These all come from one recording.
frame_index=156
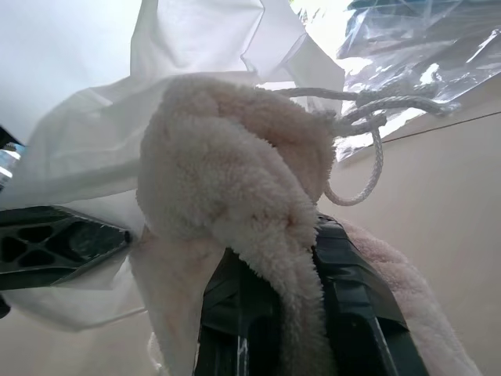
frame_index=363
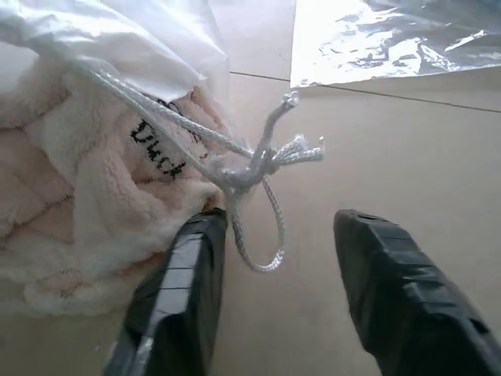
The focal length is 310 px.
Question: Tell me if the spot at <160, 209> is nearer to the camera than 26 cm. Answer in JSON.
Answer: {"answer": true}

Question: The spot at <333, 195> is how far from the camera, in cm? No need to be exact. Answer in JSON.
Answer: {"answer_cm": 15}

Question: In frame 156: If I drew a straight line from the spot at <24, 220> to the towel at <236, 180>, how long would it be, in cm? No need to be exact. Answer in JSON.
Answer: {"answer_cm": 8}

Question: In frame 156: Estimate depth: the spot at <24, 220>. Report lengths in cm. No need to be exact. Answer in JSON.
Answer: {"answer_cm": 10}

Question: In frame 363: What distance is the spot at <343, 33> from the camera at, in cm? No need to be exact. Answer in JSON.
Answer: {"answer_cm": 22}

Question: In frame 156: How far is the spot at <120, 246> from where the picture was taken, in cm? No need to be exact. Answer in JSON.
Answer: {"answer_cm": 11}

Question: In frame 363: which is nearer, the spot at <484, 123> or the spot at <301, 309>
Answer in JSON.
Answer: {"answer": "spot at <301, 309>"}

